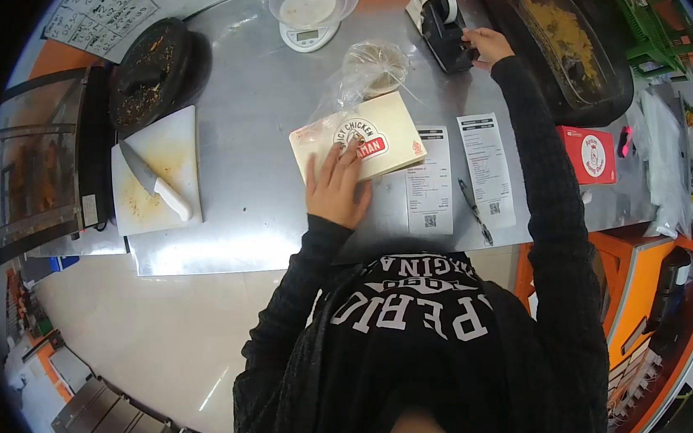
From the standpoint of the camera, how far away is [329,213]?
1.117ft

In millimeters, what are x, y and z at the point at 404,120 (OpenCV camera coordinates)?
(81, -141, 346)

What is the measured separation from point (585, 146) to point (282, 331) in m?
0.615

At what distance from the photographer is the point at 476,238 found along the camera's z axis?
16.67 inches

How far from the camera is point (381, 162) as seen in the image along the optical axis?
1.158 feet

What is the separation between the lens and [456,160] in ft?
1.341

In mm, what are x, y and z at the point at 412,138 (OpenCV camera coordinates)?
(93, -113, 346)

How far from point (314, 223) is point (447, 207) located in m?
0.228

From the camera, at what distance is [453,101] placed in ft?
1.486

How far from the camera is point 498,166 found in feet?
1.297

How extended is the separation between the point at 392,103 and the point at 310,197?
0.592 ft

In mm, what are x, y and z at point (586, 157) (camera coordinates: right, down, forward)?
(446, -125, 312)

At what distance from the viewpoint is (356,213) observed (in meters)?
0.356

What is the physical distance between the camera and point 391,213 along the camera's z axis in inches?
17.04

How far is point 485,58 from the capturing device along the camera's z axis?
0.859 feet
